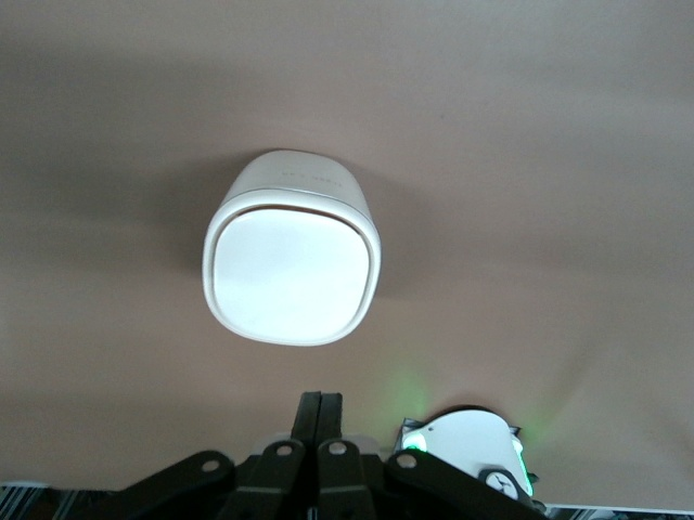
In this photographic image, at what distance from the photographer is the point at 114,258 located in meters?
0.446

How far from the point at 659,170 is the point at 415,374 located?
0.365 metres

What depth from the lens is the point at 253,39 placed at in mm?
346

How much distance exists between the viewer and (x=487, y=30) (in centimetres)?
35.2

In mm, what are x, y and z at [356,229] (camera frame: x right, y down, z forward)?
(3, -22, 290)

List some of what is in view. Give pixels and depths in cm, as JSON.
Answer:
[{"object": "trash can", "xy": [290, 250], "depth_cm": 29.5}]

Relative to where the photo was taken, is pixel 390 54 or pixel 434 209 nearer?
pixel 390 54

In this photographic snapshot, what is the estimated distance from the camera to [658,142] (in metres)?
0.412

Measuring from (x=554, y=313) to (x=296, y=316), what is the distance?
0.358m

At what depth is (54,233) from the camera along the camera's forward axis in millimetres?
427

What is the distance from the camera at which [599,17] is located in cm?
35.2

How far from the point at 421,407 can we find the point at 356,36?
48.3cm

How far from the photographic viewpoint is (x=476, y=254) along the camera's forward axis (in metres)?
0.469

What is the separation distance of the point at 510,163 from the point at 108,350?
1.680 feet

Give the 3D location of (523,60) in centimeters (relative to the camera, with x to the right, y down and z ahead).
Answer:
(15.1, -17.7, 36.6)

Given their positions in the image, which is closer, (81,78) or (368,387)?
(81,78)

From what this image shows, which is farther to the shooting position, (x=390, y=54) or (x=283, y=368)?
(x=283, y=368)

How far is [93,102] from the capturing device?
364 mm
